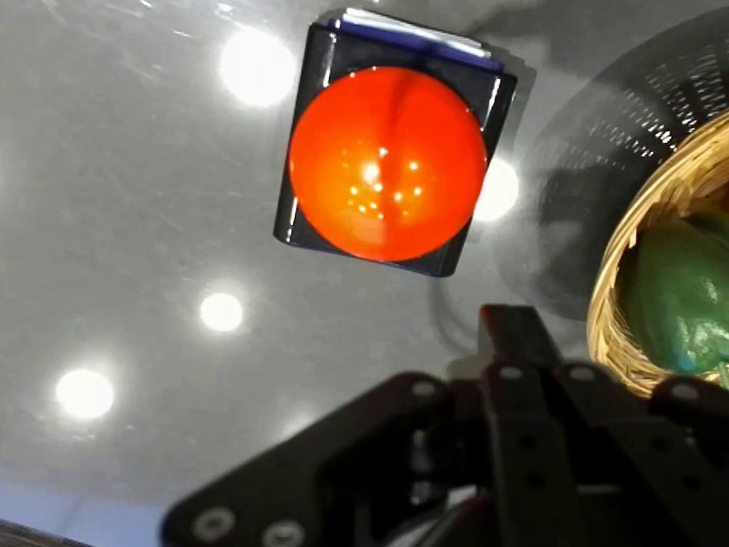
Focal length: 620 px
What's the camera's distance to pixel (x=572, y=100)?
Roughly 35.2 cm

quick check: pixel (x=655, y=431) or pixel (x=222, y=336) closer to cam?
Pixel (x=655, y=431)

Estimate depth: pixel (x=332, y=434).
Roughly 10.5 cm

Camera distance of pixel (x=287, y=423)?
Roughly 46.5 cm

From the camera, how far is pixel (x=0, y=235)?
Roughly 40.3 cm

